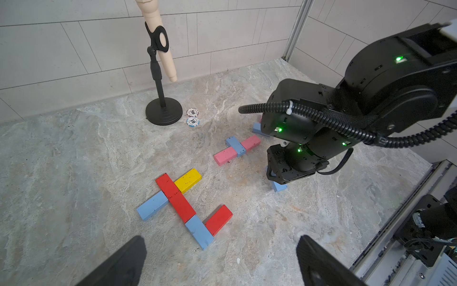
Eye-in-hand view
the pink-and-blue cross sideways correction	Right: 4.4 centimeters
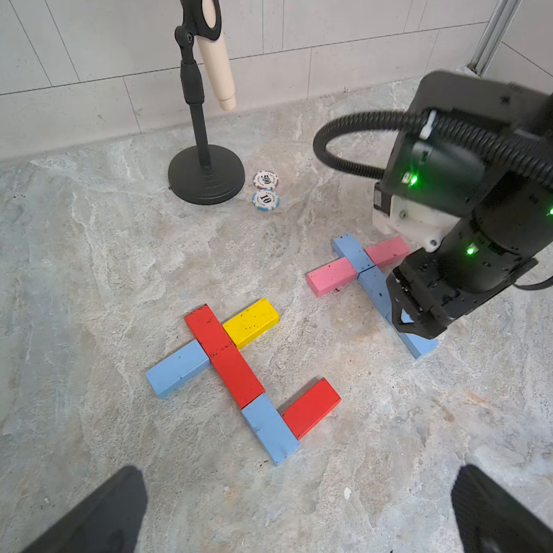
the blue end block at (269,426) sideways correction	Left: 3.1 centimeters
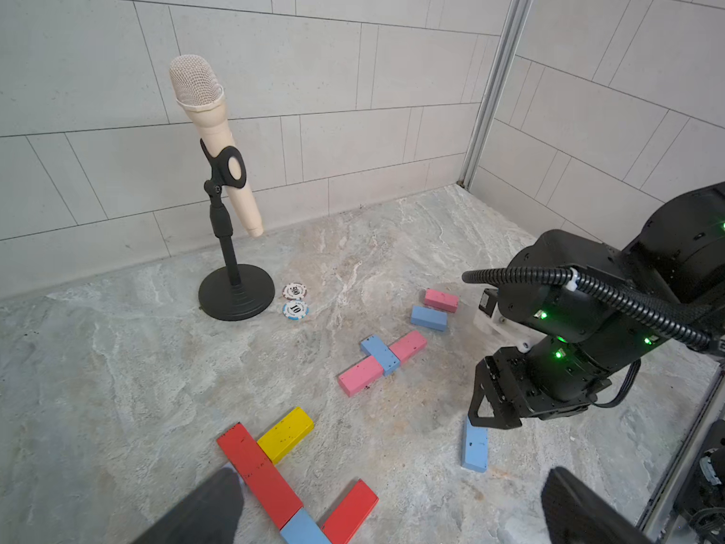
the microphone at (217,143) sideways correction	Left: 21.2 centimeters
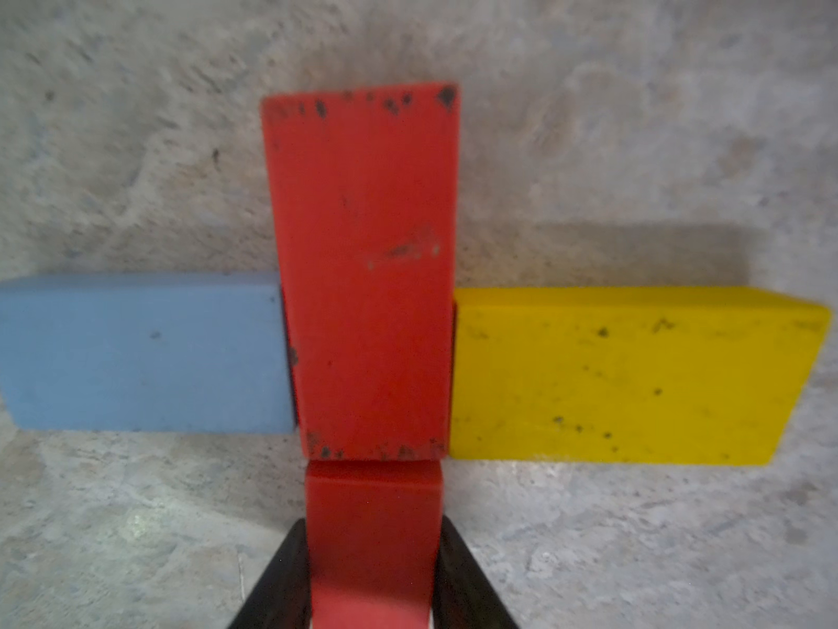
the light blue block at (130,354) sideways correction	Left: 4.7 centimeters
